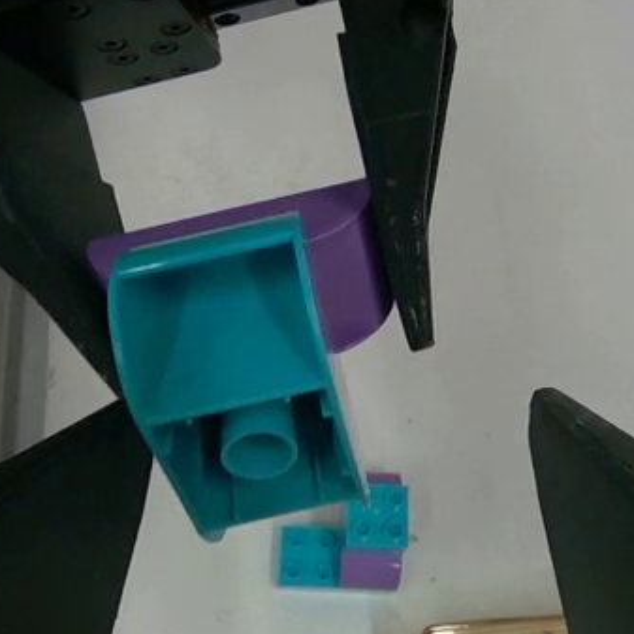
If the purple brick at pixel (369, 570) were in the middle of the frame, which direction, right or left, would the camera turn to put the teal lego at pixel (219, 347) there instead?
A) left B) right
A
Poking the teal lego at pixel (219, 347) so it drifts away from the purple brick at pixel (369, 570): right or left side, as the camera sees it?
A) left B) right
B
Using a camera frame where z increases straight out from the lens, is the z value of the teal lego at pixel (219, 347) larger than that of the purple brick at pixel (369, 570)?
A) no B) yes
A
